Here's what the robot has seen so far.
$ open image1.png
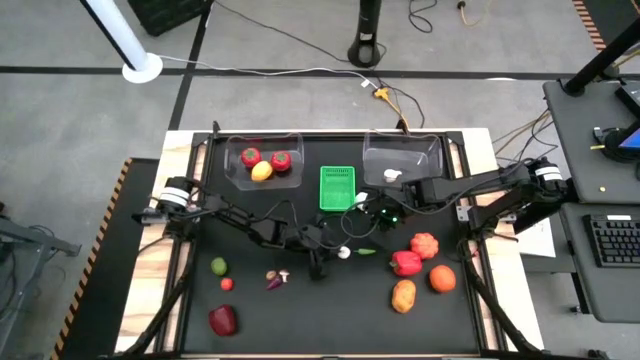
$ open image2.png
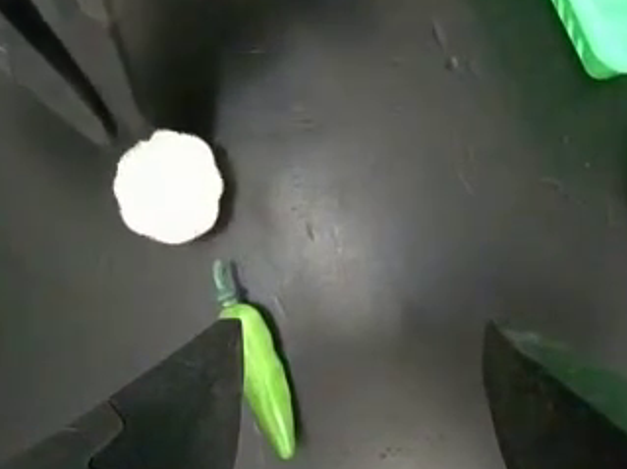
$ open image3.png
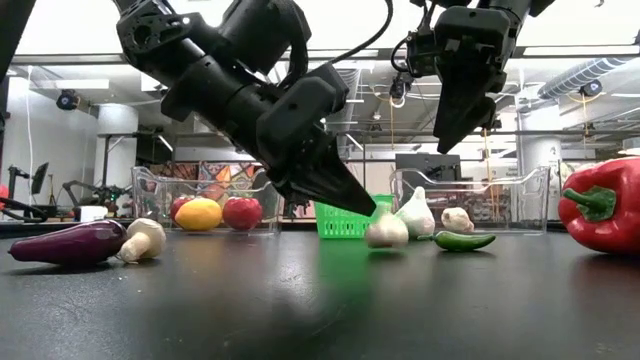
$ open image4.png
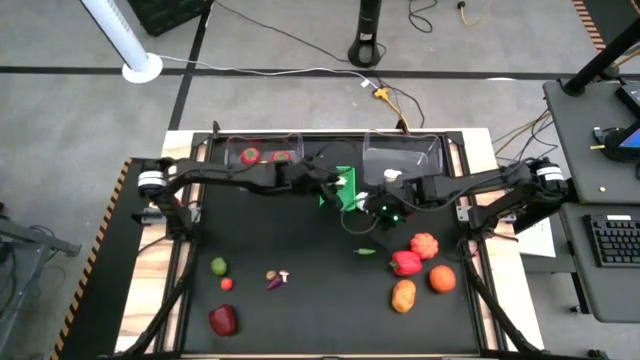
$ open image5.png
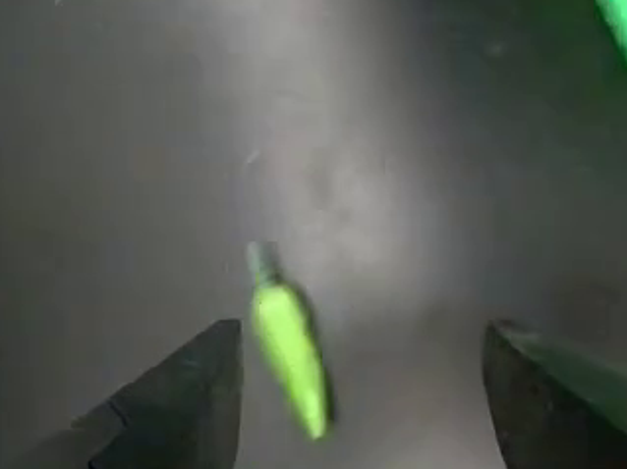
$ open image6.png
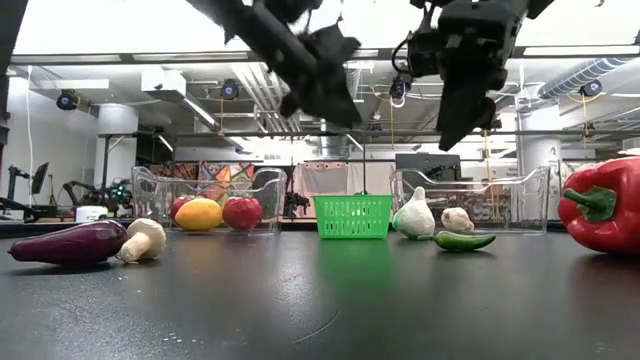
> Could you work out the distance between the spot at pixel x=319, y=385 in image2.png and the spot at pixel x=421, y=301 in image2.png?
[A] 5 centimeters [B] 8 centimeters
[A]
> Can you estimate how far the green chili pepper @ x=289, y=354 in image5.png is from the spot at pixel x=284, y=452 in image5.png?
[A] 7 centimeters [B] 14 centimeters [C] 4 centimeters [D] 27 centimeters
[C]
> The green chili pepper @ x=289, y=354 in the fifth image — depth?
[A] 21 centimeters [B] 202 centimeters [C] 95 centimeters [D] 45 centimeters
[A]
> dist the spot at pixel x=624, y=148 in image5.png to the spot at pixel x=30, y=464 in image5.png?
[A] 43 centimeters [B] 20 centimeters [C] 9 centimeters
[B]
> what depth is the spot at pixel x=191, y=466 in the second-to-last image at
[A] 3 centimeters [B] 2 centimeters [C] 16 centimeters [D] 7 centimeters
[D]
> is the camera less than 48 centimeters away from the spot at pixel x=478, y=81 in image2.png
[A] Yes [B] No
[A]
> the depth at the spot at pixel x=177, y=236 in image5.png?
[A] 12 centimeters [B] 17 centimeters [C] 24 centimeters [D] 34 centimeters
[C]
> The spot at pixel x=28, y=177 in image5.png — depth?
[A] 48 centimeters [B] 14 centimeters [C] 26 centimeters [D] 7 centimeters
[C]
